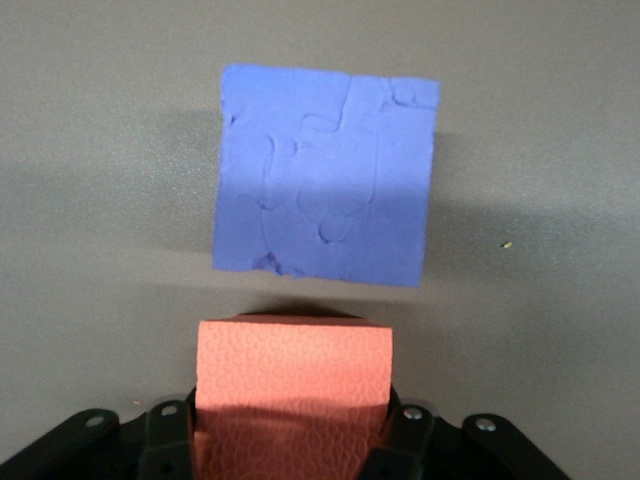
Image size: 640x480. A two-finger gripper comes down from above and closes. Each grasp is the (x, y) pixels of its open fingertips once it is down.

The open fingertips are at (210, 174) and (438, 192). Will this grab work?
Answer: Yes

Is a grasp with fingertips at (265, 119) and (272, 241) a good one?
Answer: No

